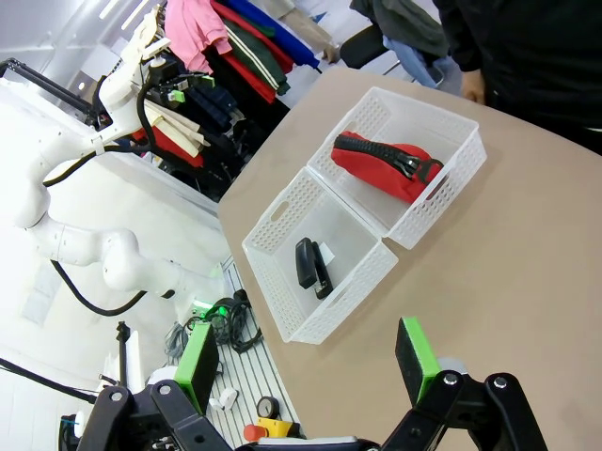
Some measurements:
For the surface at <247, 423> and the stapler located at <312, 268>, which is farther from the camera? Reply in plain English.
Of the surface at <247, 423> and the stapler located at <312, 268>, the one farther from the camera is the surface at <247, 423>.

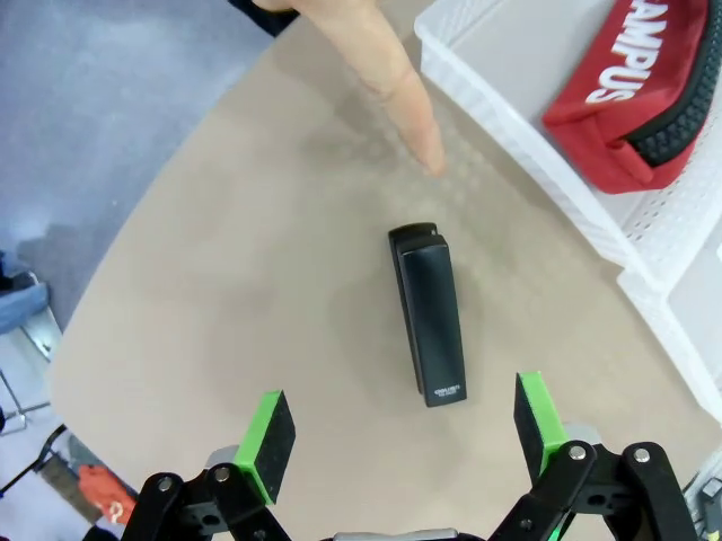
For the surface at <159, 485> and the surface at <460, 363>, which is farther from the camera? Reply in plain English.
Of the surface at <159, 485> and the surface at <460, 363>, the one farther from the camera is the surface at <460, 363>.

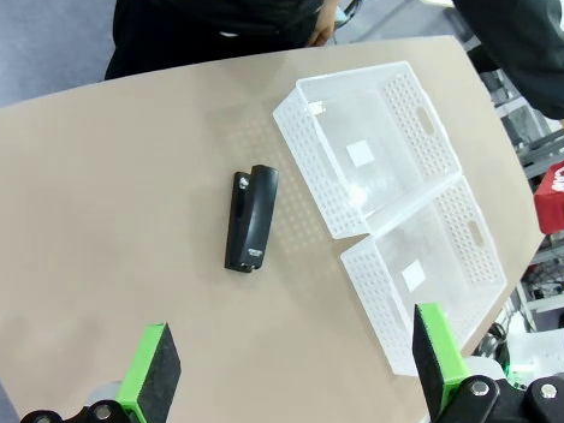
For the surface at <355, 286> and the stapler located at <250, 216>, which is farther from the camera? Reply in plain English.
Of the surface at <355, 286> and the stapler located at <250, 216>, the one farther from the camera is the surface at <355, 286>.

